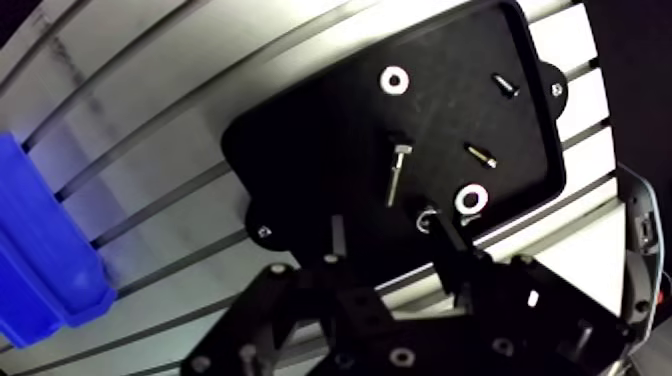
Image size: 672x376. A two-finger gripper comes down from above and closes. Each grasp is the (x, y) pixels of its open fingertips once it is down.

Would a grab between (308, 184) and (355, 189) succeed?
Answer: No

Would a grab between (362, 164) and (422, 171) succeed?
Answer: Yes

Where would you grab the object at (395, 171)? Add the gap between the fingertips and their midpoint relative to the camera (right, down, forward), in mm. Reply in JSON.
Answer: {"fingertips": [[369, 165], [415, 172]], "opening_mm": 30, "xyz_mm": [45, -15, 242]}

